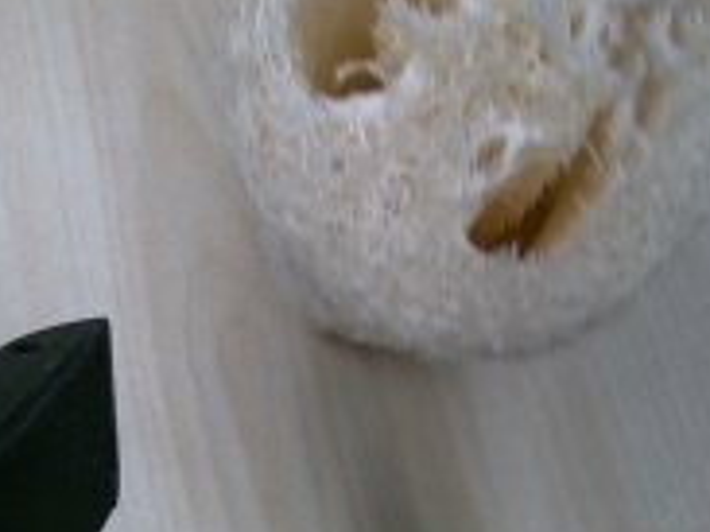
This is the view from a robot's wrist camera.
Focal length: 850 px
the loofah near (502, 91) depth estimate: 4 in
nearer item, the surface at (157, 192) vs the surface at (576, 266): the surface at (576, 266)
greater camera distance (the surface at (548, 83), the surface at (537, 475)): the surface at (537, 475)
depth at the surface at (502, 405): 6 in
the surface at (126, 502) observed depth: 6 in
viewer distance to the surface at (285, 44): 4 in
